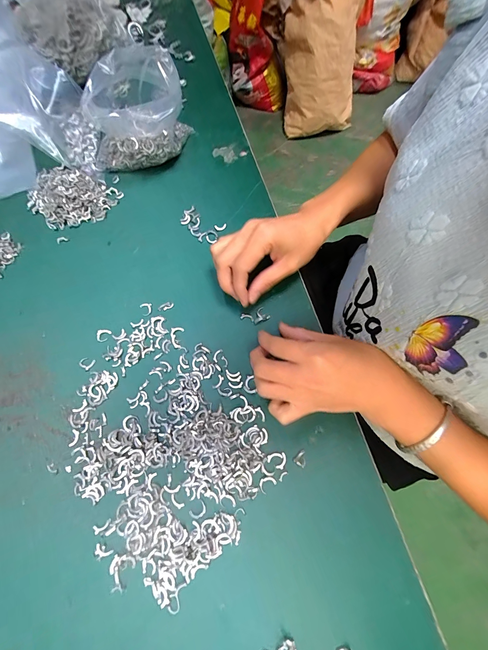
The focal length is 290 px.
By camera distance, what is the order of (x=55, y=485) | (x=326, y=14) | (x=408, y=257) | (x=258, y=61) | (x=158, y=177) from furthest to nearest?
(x=258, y=61) > (x=326, y=14) > (x=158, y=177) > (x=55, y=485) > (x=408, y=257)

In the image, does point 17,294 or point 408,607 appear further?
point 17,294

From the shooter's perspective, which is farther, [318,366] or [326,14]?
[326,14]

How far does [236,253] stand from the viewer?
27.5 centimetres

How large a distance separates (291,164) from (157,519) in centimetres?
153.9

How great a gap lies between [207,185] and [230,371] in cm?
24.2

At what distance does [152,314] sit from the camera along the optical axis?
307 millimetres

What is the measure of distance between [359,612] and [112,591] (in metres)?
0.193

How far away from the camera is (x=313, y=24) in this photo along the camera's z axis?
113.8 centimetres

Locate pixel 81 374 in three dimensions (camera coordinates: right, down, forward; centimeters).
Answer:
(-16.1, 4.9, 28.5)

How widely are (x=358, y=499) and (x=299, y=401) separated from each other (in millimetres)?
102

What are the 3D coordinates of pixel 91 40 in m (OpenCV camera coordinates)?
(-0.201, -0.375, 0.379)

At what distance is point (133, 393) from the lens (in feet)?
0.914

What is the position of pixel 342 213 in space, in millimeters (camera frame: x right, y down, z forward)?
(103, -117, 301)

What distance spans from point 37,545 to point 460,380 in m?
0.343

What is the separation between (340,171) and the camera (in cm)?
142.1

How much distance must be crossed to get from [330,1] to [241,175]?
132.0 cm

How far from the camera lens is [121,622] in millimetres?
218

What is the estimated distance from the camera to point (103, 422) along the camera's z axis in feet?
0.883

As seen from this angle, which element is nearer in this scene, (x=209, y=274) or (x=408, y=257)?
(x=408, y=257)

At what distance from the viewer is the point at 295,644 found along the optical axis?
21.4cm

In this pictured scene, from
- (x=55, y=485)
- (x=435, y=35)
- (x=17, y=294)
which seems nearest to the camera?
(x=55, y=485)

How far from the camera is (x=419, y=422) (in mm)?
235
